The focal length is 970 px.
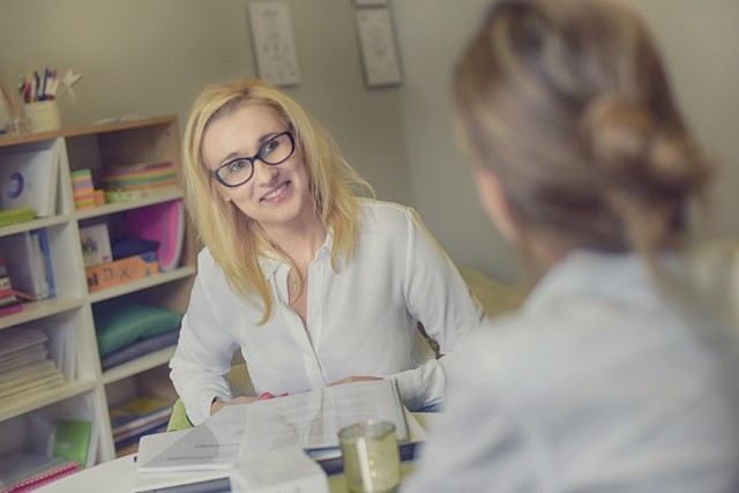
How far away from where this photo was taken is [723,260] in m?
0.97

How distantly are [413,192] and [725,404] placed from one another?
3.82 meters

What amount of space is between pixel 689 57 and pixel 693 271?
2906 mm

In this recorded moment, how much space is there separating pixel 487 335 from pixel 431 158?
3.69 meters

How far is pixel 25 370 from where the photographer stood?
2.80 m

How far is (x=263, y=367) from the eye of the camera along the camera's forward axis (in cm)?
200

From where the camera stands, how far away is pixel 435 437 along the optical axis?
860 mm

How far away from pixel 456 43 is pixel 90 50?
1.69 meters

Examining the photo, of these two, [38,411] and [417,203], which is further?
[417,203]

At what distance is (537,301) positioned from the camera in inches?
34.4

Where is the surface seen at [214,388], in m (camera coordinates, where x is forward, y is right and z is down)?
(1.95, -0.31, 0.29)

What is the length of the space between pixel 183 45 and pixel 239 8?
348mm

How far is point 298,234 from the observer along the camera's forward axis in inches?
79.0

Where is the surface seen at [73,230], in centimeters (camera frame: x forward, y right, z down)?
(282, -86, -5)

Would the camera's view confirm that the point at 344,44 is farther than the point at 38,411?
Yes

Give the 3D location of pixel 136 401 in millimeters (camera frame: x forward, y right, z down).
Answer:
(3320, -796, 530)

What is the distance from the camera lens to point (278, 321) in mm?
1964

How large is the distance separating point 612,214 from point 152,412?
2563mm

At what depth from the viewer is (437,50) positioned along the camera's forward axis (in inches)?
172

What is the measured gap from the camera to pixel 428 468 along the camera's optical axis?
34.2 inches

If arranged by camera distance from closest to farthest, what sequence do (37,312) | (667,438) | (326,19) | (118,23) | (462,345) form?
(667,438) < (462,345) < (37,312) < (118,23) < (326,19)

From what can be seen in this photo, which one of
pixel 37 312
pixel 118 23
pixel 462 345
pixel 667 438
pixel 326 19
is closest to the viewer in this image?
pixel 667 438

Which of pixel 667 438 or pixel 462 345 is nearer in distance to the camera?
pixel 667 438
